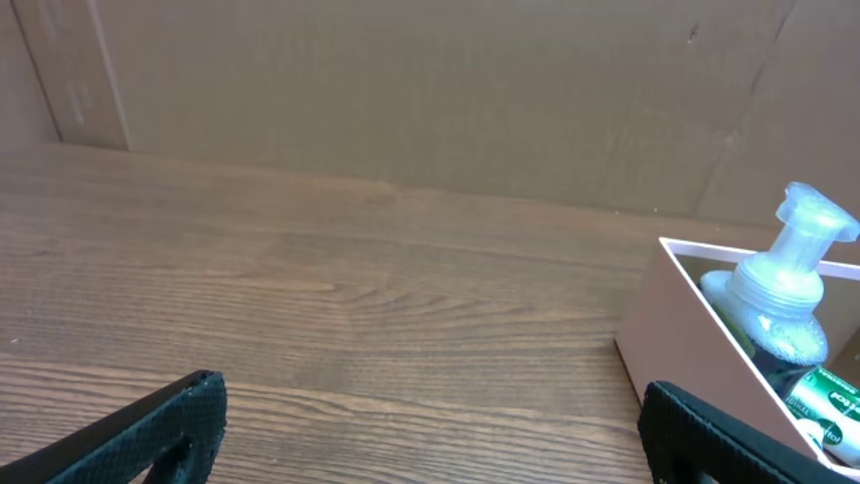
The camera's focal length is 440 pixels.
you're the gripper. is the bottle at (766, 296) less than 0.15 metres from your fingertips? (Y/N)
N
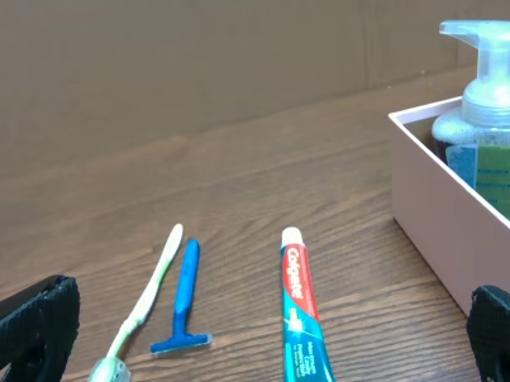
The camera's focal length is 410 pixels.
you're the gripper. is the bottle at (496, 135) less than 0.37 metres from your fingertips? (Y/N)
Y
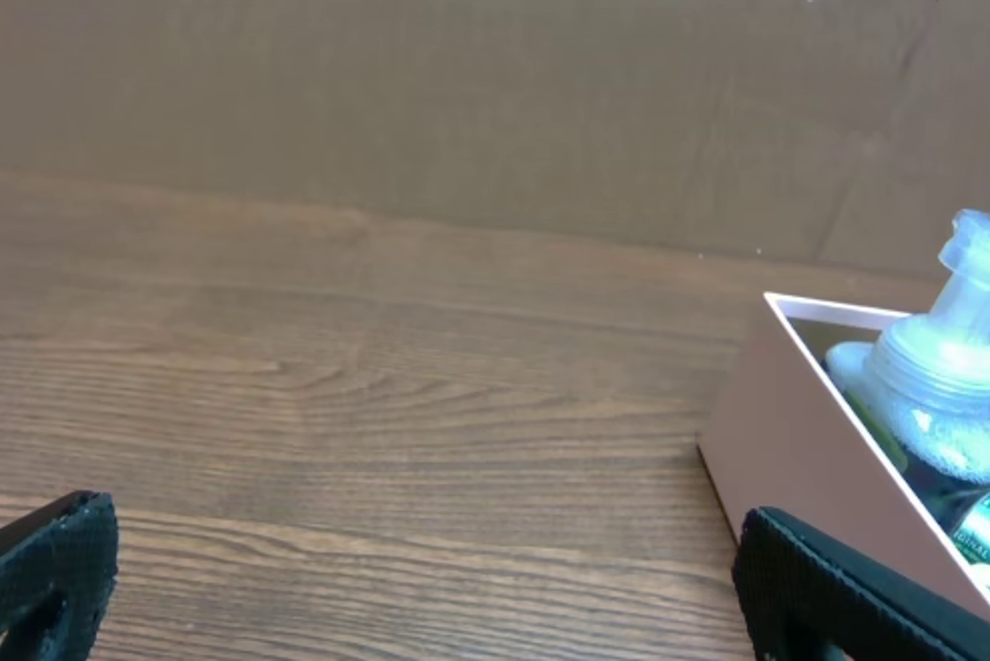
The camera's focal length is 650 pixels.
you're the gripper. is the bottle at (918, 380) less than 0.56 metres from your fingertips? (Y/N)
Y
